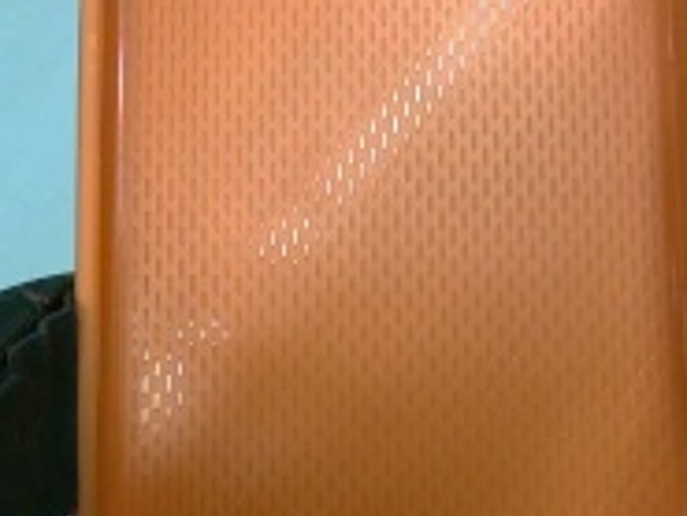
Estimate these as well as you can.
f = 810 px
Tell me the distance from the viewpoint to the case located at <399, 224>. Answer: 3.7 inches
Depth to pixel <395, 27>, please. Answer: 3.8 inches
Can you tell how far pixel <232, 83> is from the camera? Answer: 3.7 inches
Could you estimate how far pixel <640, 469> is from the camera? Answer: 3.5 inches
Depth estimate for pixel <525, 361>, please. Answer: 3.6 inches
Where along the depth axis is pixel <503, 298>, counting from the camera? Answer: 3.6 inches
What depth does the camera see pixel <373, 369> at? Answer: 3.6 inches
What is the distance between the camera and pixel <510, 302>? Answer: 3.6 inches
